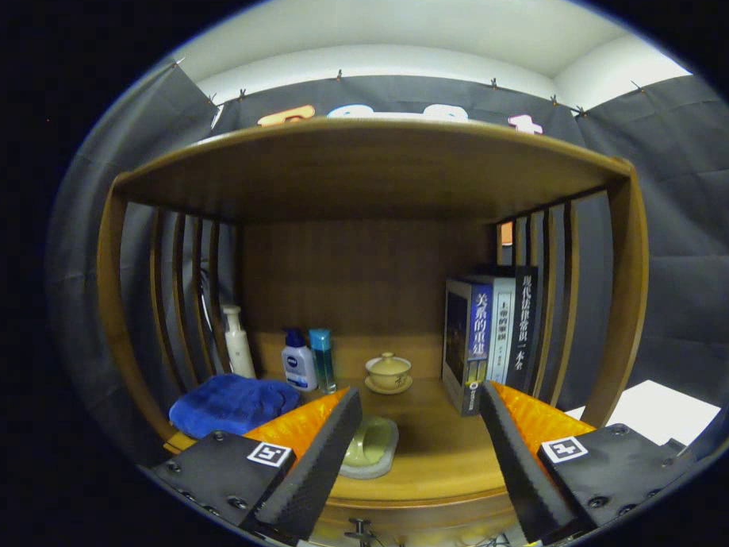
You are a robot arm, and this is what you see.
<question>Using depth, how far is the scrub brush located at (x=371, y=448) from the spot at pixel (x=387, y=199)?
(A) 37.5 centimetres
(B) 82.4 centimetres</question>
<answer>A</answer>
<question>The spot at pixel (x=381, y=350): how much farther than the scrub brush located at (x=371, y=448)?
(A) 55.0 centimetres
(B) 27.3 centimetres</question>
<answer>B</answer>
<question>If I'm looking through this camera, how far away is the bench located at (x=429, y=466)?
(A) 13.7 centimetres
(B) 22.3 centimetres</question>
<answer>B</answer>
<question>closer one? the spot at pixel (x=387, y=199) / the spot at pixel (x=362, y=299)
(A) the spot at pixel (x=362, y=299)
(B) the spot at pixel (x=387, y=199)</question>
<answer>B</answer>
<question>Order the spot at pixel (x=385, y=172) and the spot at pixel (x=504, y=254) by distance to the camera: which is closest?
(A) the spot at pixel (x=504, y=254)
(B) the spot at pixel (x=385, y=172)</question>
<answer>B</answer>
<question>Does the spot at pixel (x=446, y=383) lie farther from the camera than the spot at pixel (x=473, y=158)?
(A) Yes
(B) No</question>
<answer>A</answer>
